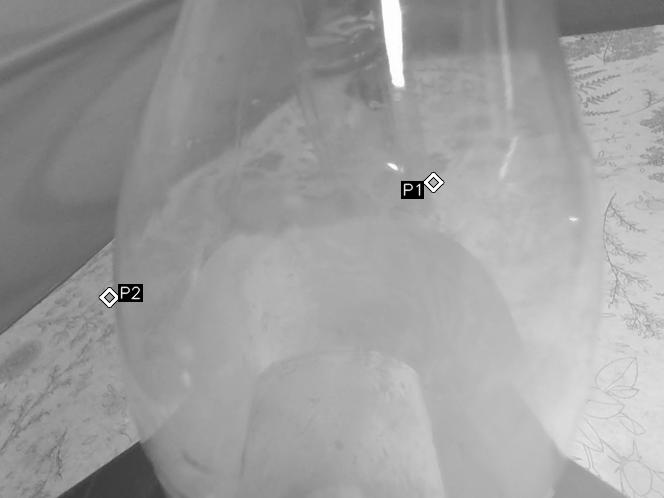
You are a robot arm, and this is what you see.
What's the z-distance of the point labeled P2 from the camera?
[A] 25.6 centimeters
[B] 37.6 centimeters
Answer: B
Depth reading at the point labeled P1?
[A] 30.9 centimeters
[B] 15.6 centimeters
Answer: A
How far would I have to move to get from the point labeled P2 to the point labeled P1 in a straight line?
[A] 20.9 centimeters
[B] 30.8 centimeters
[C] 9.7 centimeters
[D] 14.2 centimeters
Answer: B
